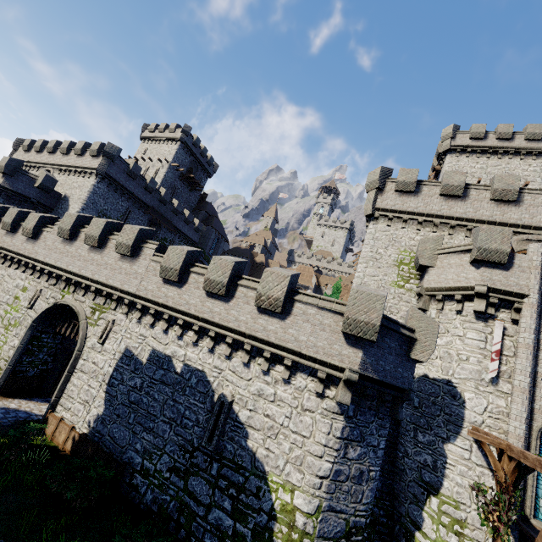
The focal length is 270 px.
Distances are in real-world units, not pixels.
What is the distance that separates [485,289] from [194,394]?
15111 mm

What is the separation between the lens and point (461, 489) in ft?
38.7

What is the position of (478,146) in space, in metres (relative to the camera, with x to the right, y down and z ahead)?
(23.55, -14.21, 30.83)

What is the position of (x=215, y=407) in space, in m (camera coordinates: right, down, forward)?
(-2.48, 6.11, 12.11)

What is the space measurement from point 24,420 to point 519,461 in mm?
22621

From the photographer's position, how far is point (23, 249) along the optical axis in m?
20.1

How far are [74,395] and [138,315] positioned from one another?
545 cm

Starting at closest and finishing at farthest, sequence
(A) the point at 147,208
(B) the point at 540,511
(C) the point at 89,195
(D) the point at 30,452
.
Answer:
(B) the point at 540,511 → (D) the point at 30,452 → (C) the point at 89,195 → (A) the point at 147,208

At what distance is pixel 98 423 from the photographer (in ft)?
45.3

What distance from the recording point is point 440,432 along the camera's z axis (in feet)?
43.0

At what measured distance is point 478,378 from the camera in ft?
42.4

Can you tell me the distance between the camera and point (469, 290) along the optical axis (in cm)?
1426

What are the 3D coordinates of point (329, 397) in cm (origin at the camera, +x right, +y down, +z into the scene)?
(235, 512, 1096)

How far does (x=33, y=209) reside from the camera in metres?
30.6

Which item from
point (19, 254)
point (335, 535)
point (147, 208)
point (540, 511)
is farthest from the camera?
point (147, 208)

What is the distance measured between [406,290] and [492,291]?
520 centimetres

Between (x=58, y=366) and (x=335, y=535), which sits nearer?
(x=335, y=535)

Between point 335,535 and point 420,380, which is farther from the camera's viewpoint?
point 420,380

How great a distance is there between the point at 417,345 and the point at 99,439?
15.8 meters

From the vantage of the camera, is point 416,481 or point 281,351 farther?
point 416,481

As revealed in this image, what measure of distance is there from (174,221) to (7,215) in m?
22.6

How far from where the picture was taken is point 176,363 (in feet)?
44.6

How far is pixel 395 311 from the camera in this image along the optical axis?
59.6 feet
